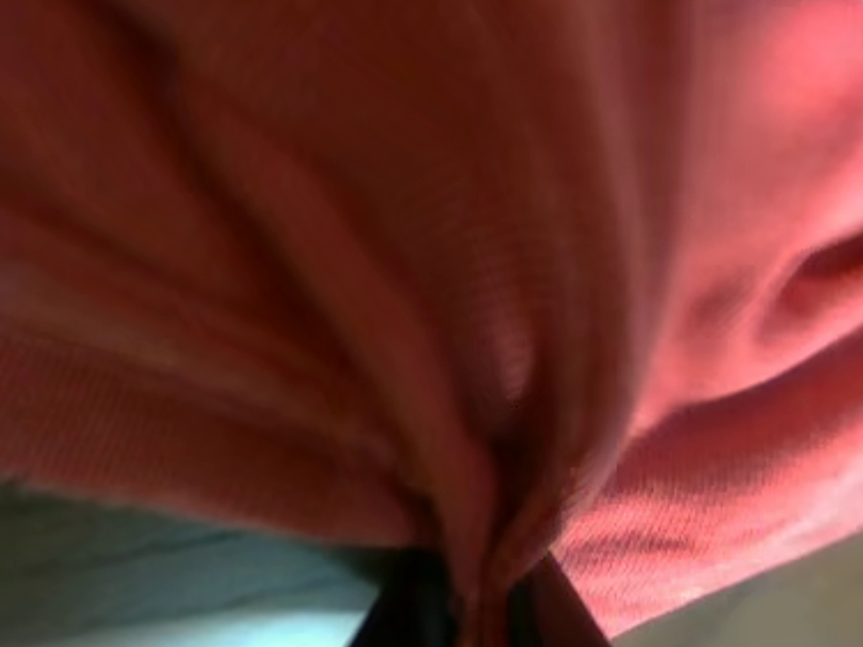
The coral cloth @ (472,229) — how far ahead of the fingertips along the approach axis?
0.007 m
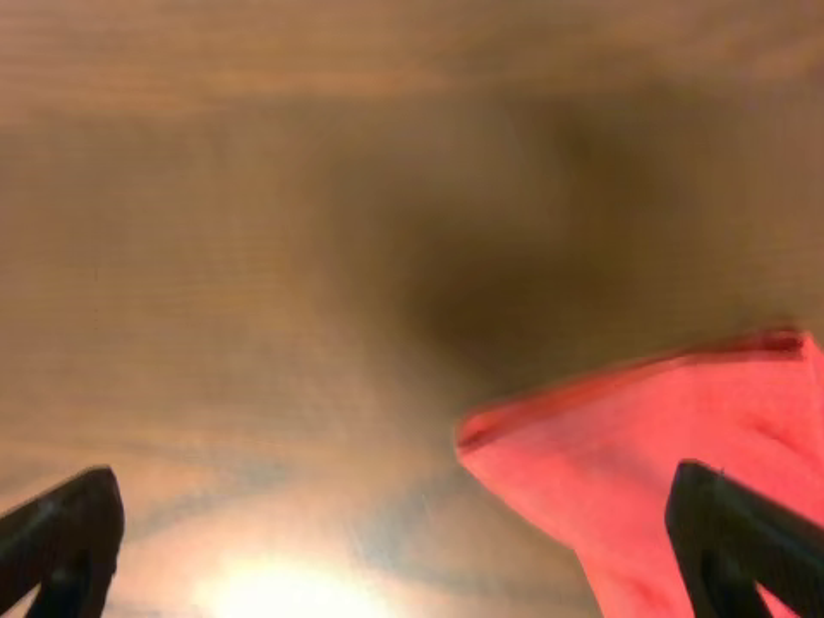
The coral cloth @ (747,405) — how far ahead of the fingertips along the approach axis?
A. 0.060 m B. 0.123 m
B. 0.123 m
